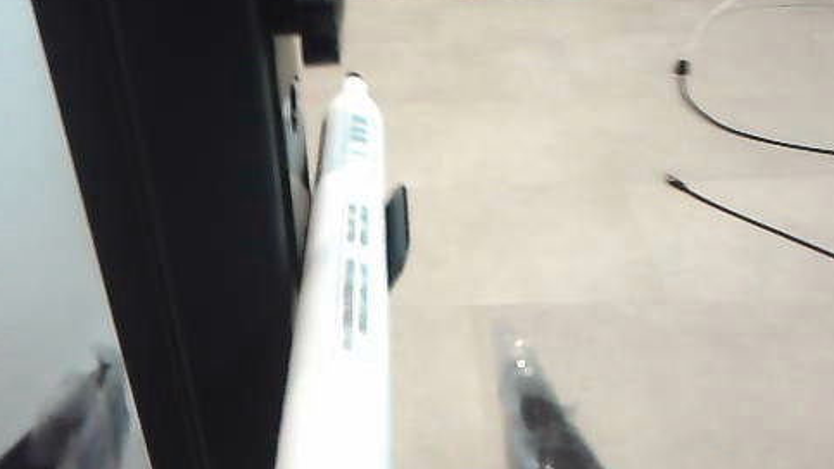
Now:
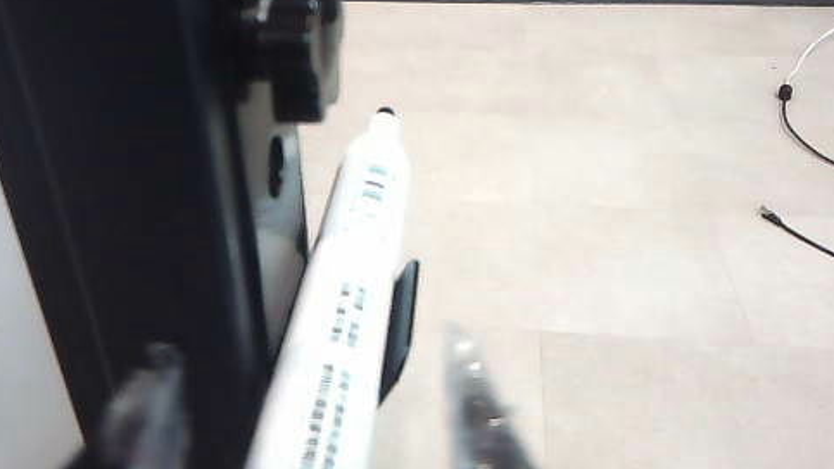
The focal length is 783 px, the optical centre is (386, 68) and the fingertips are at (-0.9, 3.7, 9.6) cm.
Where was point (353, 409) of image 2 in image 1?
[372, 290]
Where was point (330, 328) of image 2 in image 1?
[346, 233]
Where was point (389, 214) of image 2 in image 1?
[373, 153]
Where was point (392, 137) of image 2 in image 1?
[364, 94]
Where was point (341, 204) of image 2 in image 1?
[334, 145]
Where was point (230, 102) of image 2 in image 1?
[270, 49]
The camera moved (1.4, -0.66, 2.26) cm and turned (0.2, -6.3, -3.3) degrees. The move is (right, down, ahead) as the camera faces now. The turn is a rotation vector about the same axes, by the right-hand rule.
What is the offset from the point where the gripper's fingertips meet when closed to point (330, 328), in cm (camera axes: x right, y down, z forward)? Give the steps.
In image 1: (346, 233)
Lens distortion: small
Corrected for the turn = (346, 233) rotated by (-0.2, 6.3, 3.3) degrees = (423, 236)
Disparity in x = 423 - 330 = 93 px
Pixels from centre = 423 - 386 = 37 px
Depth = (focal length * move right - pixels from centre * move ahead) / disparity = (783 * 1.4 - 37 * 2.26) / 93 = (1096.2 - 83.62) / 93 = 1012.58 / 93 = 10.9 cm
Right of the camera = (x - centre x) * depth / focal length = (330 - 386) * 10.9 / 783 = -0.8 cm
Down from the camera = (y - centre y) * depth / focal length = (328 - 68) * 10.9 / 783 = 3.6 cm
Offset = (right, down, depth) - fingertips = (-0.8, 3.6, 10.9) - (-0.9, 3.7, 9.6) = (0.1, -0.1, 1.3) cm
Between the fingers? maybe
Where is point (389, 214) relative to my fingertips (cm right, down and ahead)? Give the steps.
In image 1: (373, 153)
Lens distortion: small
Corrected for the turn = (373, 153) rotated by (-0.2, 6.3, 3.3) degrees = (454, 158)
Disparity in x = 454 - 389 = 65 px
Pixels from centre = 454 - 386 = 68 px
Depth = (focal length * move right - pixels from centre * move ahead) / disparity = (783 * 1.4 - 68 * 2.26) / 65 = (1096.2 - 153.68) / 65 = 942.52 / 65 = 14.5 cm
Right of the camera = (x - centre x) * depth / focal length = (389 - 386) * 14.5 / 783 = 0.1 cm
Down from the camera = (y - centre y) * depth / focal length = (214 - 68) * 14.5 / 783 = 2.7 cm
Offset = (right, down, depth) - fingertips = (0.1, 2.7, 14.5) - (-0.9, 3.7, 9.6) = (1.0, -1.0, 4.9) cm
Between the fingers? no
